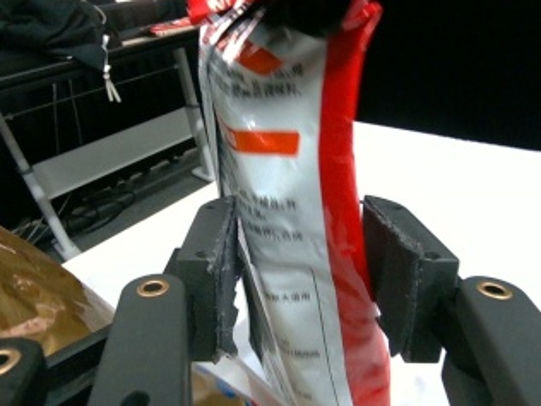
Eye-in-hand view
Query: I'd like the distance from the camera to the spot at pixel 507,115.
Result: 109.2 centimeters
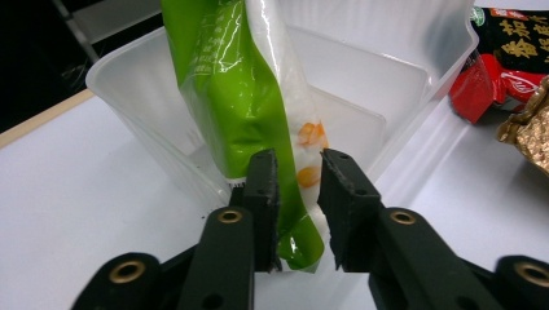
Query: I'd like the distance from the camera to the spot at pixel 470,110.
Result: 21.2 centimeters
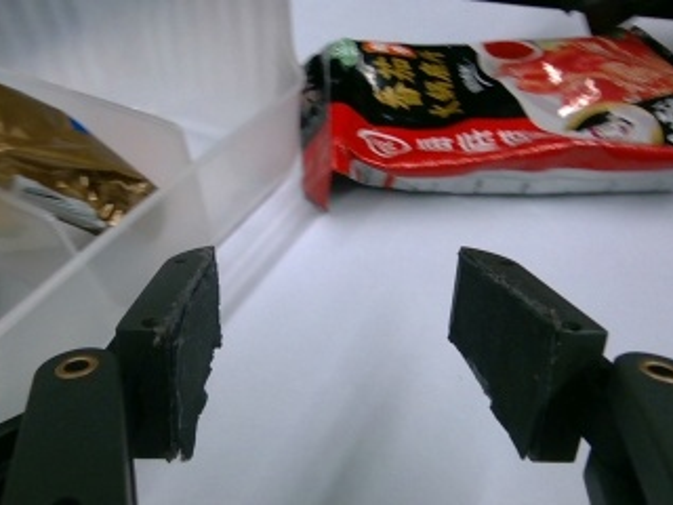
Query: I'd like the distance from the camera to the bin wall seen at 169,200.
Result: 15.5 centimeters
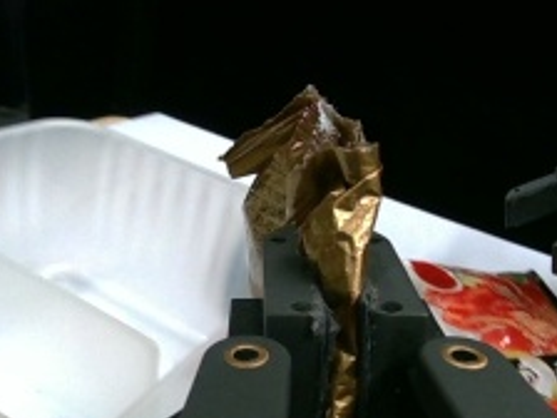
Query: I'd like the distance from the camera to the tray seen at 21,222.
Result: 28.7 centimeters
